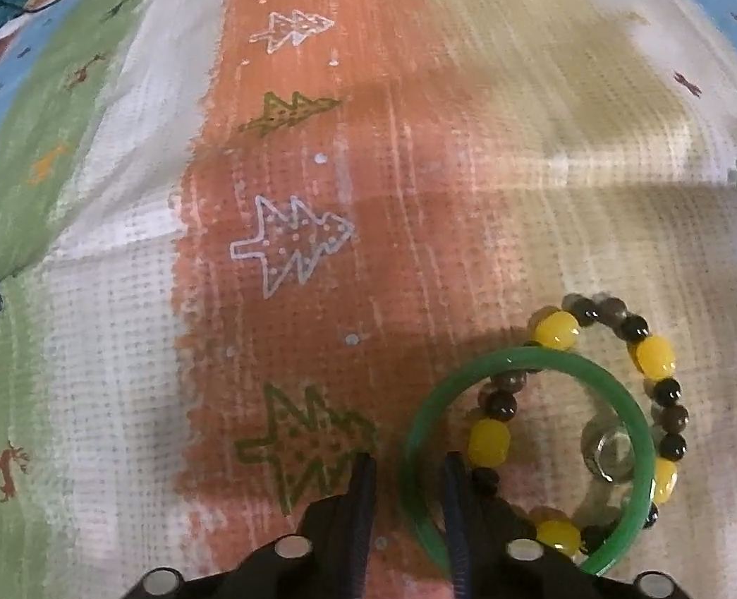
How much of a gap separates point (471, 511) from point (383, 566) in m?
0.039

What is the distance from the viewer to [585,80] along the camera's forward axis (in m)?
0.160

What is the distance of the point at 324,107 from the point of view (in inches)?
6.50

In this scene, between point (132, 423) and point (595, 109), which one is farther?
point (595, 109)

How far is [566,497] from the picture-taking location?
10.8 cm

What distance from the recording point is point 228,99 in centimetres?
17.5

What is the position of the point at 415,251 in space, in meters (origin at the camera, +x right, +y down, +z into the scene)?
(0.015, -0.016, 0.139)

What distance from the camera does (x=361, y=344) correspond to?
0.129 m

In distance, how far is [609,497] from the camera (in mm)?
106

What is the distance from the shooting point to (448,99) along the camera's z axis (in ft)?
0.523

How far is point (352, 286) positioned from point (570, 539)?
10.1 cm

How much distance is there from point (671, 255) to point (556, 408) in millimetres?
74

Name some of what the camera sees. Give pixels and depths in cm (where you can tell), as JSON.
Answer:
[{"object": "small clear ring", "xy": [608, 454]}, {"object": "yellow-and-dark bead bracelet", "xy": [647, 384]}, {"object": "striped cloth", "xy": [330, 193], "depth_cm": 14.9}, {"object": "green bangle", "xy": [531, 454]}]

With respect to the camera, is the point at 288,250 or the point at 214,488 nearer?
the point at 214,488

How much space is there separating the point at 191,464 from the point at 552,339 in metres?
0.117

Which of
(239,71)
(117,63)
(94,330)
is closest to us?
(94,330)

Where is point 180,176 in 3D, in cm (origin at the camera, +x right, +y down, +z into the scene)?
(-7.5, -5.1, 15.8)

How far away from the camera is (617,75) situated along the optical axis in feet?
0.522
